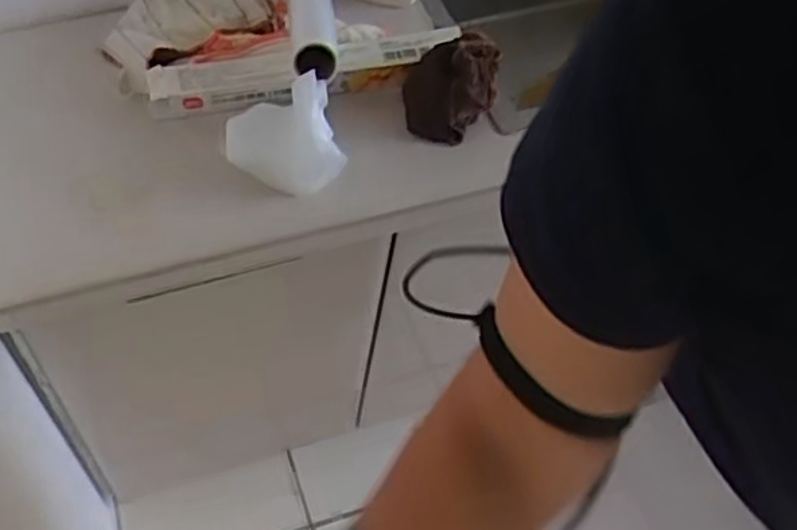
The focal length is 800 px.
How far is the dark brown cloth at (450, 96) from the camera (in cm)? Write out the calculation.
Endpoints: (461, 34), (460, 143)
Physical span ~ 10.8 cm
Span in the image = sqrt((461 - 460)**2 + (143 - 34)**2) = 109 px
Distance from the camera = focal length * physical span / span in the image = 800 * 10.8 / 109 = 79.3 cm
